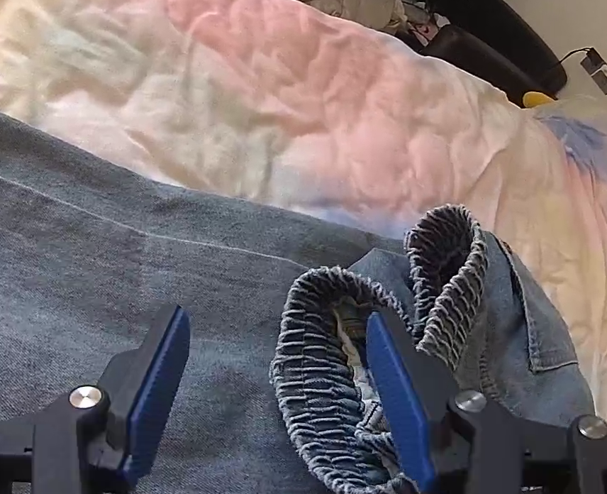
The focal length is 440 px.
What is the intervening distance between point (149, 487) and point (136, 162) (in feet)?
0.597

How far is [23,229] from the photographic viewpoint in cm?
17.2

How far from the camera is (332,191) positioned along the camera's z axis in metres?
0.341

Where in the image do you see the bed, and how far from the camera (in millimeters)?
(147, 60), 284 millimeters

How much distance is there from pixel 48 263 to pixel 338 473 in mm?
156

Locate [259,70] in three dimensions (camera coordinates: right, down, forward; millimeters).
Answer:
(-37, -152, 354)

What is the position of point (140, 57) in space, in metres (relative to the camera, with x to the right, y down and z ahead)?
(-0.119, -0.138, 0.281)

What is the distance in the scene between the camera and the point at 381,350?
0.110 metres

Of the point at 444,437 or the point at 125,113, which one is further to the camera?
the point at 125,113

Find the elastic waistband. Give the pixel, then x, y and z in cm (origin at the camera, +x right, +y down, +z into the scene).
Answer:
[347, 401], at (2.0, 6.9, 18.5)

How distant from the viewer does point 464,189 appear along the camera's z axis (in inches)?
18.75

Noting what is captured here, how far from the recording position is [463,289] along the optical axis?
199 millimetres

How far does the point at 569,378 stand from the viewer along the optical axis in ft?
0.923

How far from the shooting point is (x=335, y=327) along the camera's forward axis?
0.672 feet

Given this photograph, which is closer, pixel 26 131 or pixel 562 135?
pixel 26 131

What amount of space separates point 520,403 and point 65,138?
1.072 ft

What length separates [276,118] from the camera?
345 mm

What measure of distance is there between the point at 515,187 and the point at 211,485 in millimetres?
583
